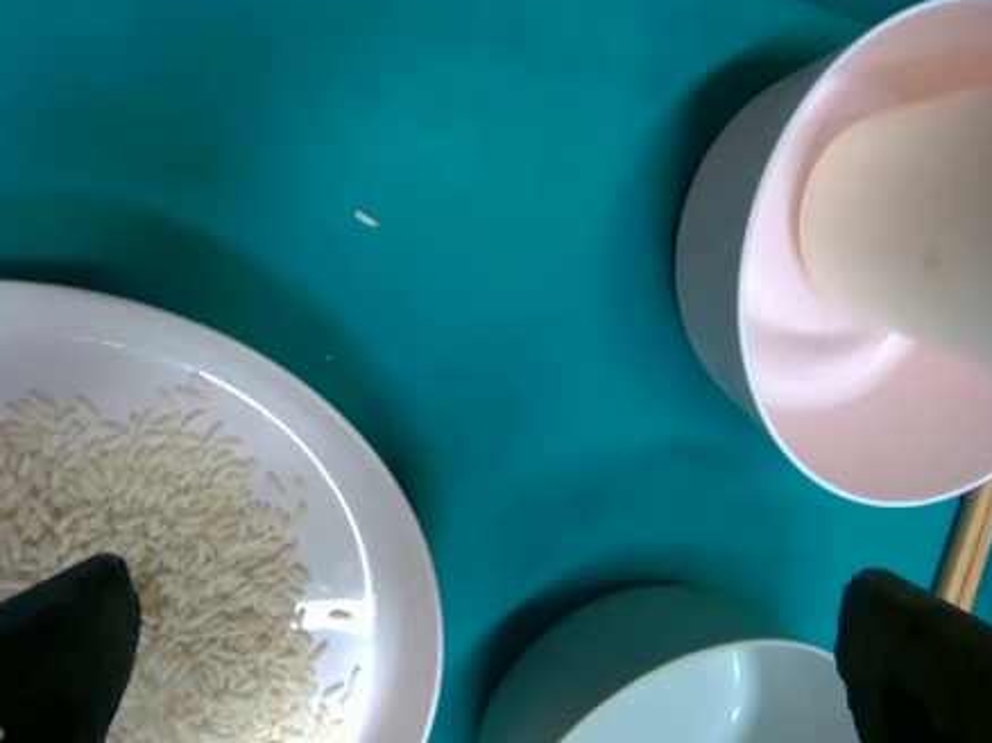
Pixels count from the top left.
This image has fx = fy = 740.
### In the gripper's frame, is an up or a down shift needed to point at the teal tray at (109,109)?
up

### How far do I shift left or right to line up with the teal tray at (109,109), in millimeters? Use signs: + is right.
-81

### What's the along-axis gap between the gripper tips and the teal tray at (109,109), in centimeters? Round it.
9

